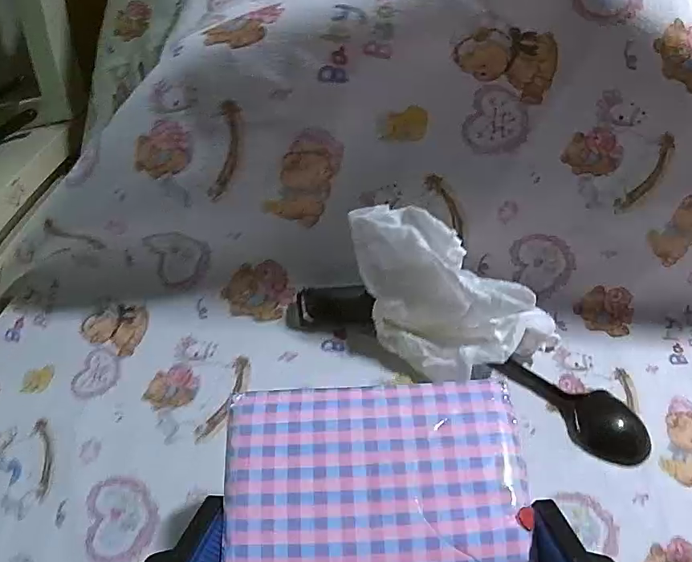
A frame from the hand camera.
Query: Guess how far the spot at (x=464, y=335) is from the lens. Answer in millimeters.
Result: 187 mm
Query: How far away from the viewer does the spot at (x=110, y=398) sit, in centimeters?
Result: 19.3 cm
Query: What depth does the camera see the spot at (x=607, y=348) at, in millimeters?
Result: 209 mm
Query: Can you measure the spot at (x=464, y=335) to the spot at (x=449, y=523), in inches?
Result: 3.9 in
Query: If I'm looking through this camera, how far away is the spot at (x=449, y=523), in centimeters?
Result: 9.5 cm
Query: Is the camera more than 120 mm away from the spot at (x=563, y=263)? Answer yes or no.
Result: yes
